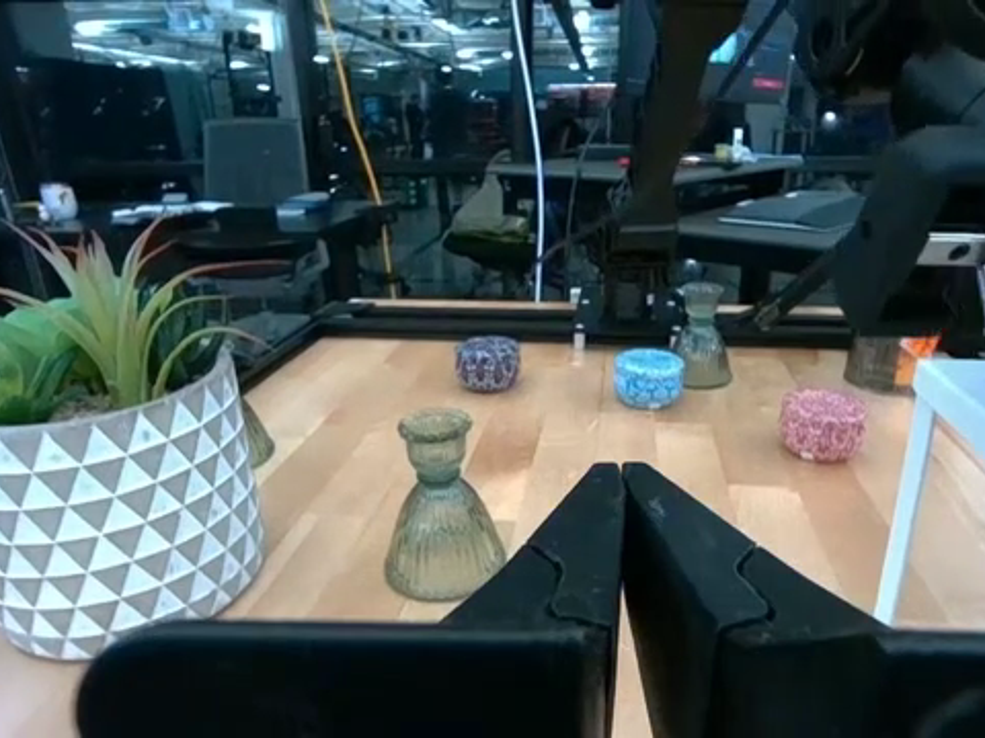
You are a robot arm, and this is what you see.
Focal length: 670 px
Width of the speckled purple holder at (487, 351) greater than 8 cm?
No.
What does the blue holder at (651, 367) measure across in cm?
Roughly 6.0 cm.
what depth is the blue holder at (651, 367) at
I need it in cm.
Roughly 59.2 cm.
